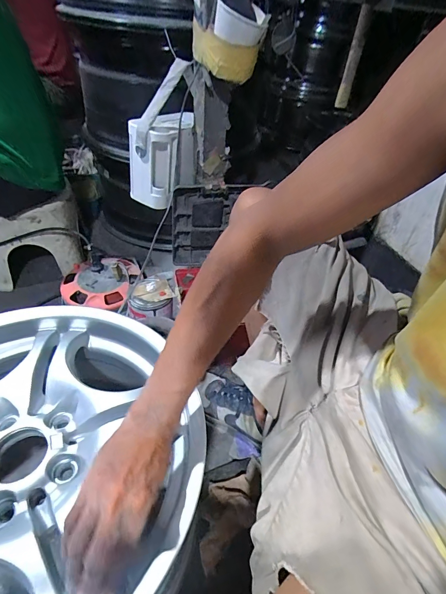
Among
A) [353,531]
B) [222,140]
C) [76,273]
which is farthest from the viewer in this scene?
[76,273]

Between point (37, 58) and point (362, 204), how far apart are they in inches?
49.86

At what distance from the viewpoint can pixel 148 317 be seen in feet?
2.389

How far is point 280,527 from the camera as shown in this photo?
33.6 cm

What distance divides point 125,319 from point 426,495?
1.458ft

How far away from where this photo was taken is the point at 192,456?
413 millimetres

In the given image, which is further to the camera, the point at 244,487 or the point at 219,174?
the point at 219,174

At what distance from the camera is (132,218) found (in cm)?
104.1

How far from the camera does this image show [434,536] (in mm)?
254

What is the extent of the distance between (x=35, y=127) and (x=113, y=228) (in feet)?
1.238

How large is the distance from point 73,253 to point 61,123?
0.489 m

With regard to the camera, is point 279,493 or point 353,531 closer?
point 353,531

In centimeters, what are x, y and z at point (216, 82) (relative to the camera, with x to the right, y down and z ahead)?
(-1.1, -35.3, 53.7)

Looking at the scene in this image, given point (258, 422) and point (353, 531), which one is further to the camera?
point (258, 422)

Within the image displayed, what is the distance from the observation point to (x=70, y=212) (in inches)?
33.00

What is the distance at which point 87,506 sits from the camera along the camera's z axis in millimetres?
306

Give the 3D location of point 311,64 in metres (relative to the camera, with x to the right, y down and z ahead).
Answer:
(0.372, -0.977, 1.368)

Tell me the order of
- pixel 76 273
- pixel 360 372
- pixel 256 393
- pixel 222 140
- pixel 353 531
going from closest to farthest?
pixel 353 531 < pixel 360 372 < pixel 256 393 < pixel 222 140 < pixel 76 273

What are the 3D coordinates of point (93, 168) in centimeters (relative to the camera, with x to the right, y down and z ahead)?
(-47.1, -46.7, 118.6)

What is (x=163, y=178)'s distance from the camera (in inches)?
26.27

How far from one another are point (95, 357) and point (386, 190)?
0.517m

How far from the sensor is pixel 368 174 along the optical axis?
0.252 meters

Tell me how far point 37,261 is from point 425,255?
95.3 centimetres
